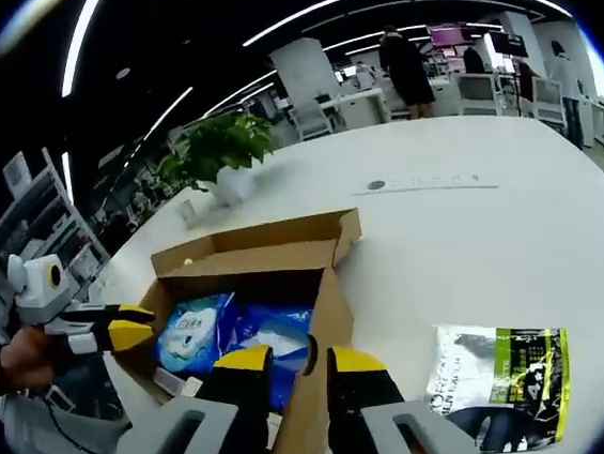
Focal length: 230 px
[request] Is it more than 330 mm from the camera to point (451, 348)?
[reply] nope
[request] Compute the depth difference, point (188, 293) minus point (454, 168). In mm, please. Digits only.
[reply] -97
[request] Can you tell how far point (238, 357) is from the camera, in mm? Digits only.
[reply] 81
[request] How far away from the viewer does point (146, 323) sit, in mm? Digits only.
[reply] 203
